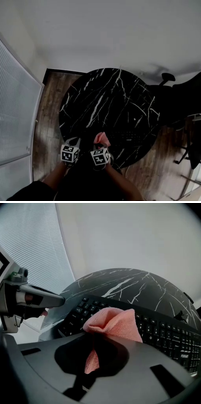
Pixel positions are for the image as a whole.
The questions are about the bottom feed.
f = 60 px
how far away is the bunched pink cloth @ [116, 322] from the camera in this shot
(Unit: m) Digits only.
0.103
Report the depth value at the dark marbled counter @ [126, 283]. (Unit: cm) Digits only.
27.3
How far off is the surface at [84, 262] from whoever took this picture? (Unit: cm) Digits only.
93.9
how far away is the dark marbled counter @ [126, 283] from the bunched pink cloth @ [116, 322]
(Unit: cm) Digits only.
23.8
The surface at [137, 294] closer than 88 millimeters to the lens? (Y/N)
N.
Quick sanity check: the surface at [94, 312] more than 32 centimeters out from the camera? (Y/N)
N.
